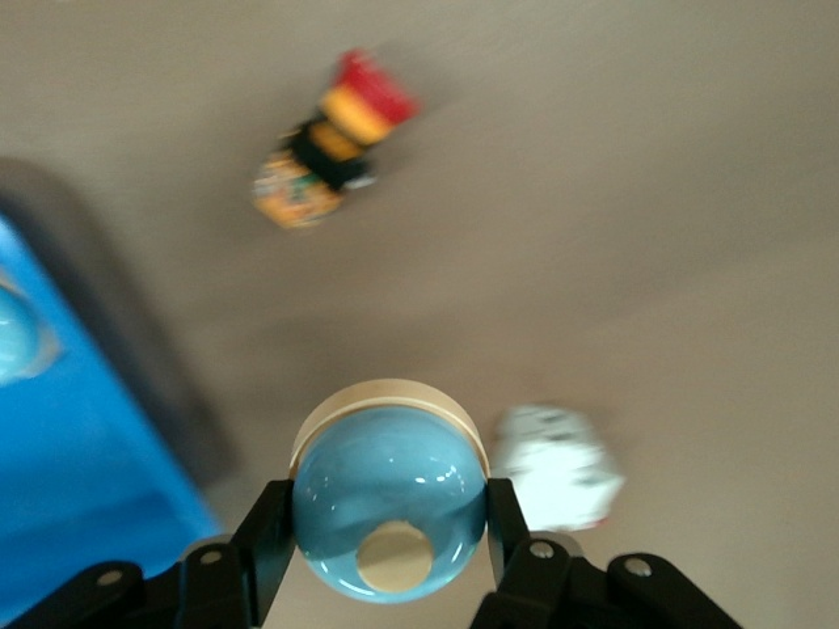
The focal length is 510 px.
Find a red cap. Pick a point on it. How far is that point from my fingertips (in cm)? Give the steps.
Where the fingertips would meet: at (389, 501), depth ~ 16.4 cm
Red cap: at (359, 72), depth ~ 20.4 cm
Ahead = object depth - fingertip depth = 20.4 - 16.4 = 4.0 cm
Right of the fingertips ~ -1.5 cm
Down from the fingertips ~ -15.8 cm
Distance = sqrt(ahead**2 + right**2 + down**2) = sqrt(4.0**2 + (-1.5)**2 + (-15.8)**2) = 16.4 cm
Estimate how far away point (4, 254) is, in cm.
22.7
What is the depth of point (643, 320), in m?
0.296
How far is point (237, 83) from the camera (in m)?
0.232
